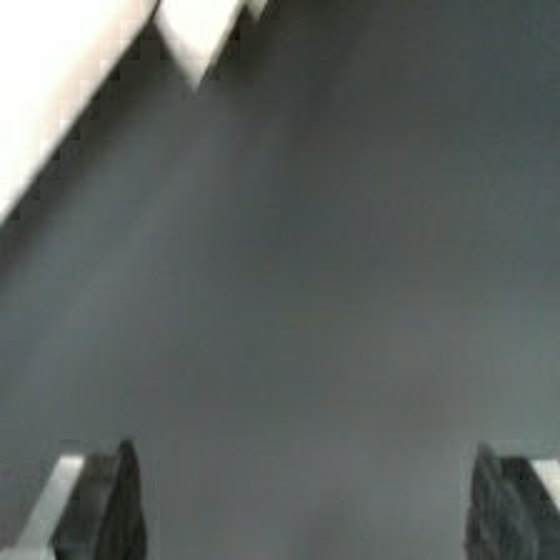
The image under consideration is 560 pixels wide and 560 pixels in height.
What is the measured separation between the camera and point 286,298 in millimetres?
166

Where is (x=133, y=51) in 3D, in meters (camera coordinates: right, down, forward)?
(-0.061, -0.052, 0.162)

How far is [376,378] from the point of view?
0.17 meters

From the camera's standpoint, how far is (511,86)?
15.8cm

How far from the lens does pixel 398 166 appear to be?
16.1 cm

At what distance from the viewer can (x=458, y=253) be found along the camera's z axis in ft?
0.53

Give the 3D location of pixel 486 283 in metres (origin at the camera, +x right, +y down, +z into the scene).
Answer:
(0.083, 0.002, 0.163)

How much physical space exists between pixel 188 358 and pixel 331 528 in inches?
2.92

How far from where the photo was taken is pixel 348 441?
169 mm

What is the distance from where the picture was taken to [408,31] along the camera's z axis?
15.8 centimetres

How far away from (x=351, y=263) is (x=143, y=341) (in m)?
0.09

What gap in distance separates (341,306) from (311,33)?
0.209 ft

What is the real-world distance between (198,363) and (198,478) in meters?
0.03

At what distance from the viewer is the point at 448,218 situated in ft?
0.53

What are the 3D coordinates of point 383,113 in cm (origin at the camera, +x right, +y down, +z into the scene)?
(4.0, -3.7, 16.0)

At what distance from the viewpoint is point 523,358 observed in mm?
165

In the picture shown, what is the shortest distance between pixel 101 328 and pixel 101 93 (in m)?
0.06
